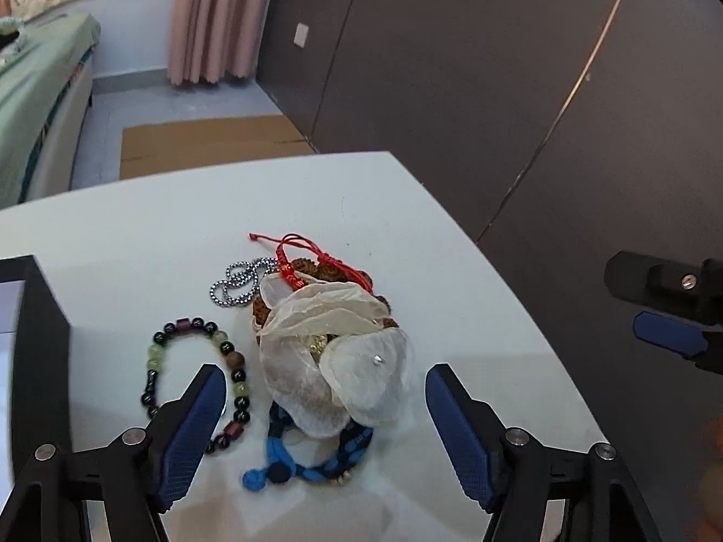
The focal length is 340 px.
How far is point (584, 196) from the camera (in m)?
0.426
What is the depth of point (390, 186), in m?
0.304
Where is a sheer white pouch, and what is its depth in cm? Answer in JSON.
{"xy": [338, 369], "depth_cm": 12.6}
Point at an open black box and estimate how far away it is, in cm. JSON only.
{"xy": [43, 337], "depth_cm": 10.9}
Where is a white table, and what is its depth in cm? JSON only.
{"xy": [157, 227], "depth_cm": 21.0}
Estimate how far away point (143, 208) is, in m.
0.218
